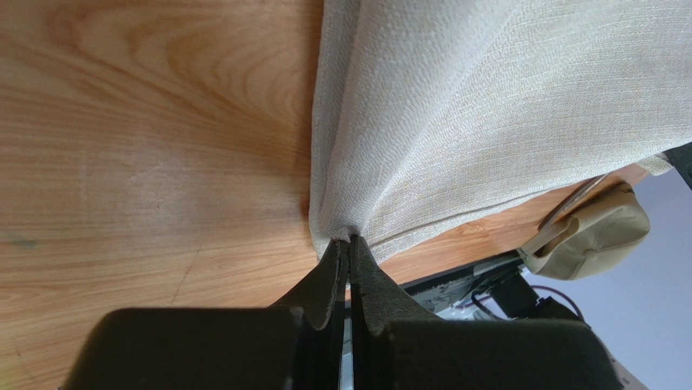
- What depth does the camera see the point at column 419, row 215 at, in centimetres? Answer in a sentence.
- It's roughly 19.2cm from the lens.
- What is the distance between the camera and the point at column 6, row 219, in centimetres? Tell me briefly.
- Roughly 8.3cm from the viewpoint.
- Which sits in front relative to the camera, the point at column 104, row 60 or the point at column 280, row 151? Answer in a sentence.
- The point at column 104, row 60 is the nearer one.
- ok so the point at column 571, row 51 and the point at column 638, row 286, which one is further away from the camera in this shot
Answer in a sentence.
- The point at column 638, row 286 is further.
